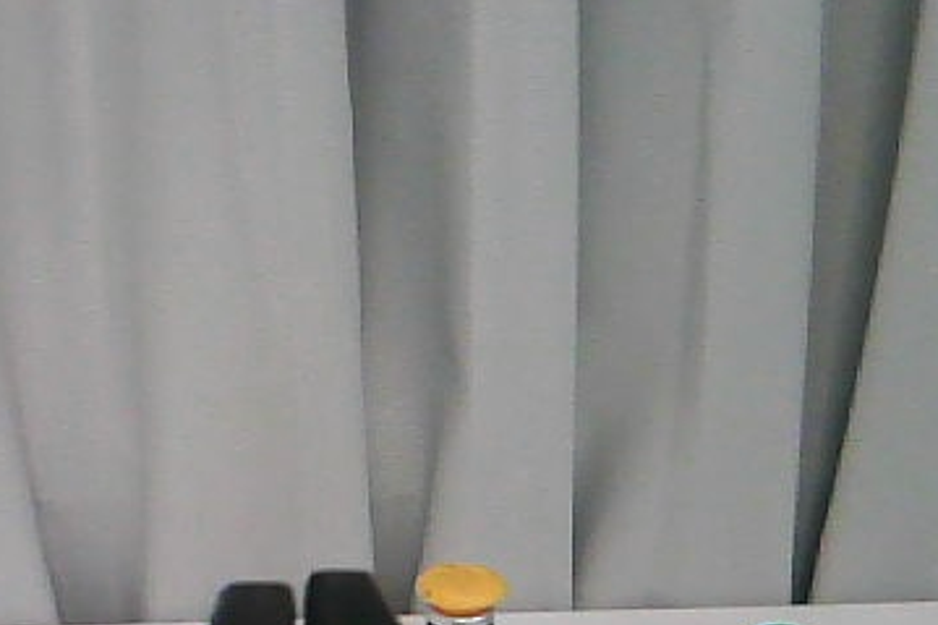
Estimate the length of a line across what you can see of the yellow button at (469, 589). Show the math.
Actual span ~ 3.9 cm
Edge pixels: (416, 589), (508, 589)
Span in pixels = 508 - 416 = 92 px
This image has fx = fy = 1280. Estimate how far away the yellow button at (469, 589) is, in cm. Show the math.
Distance = focal length * actual span / span in pixels = 1280 * 3.9 / 92 = 54.3 cm
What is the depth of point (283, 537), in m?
0.679
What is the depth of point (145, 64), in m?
0.601
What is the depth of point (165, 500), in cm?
66.8
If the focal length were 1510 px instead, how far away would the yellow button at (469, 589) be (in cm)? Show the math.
Distance = focal length * actual span / span in pixels = 1510 * 3.9 / 92 = 64.0 cm
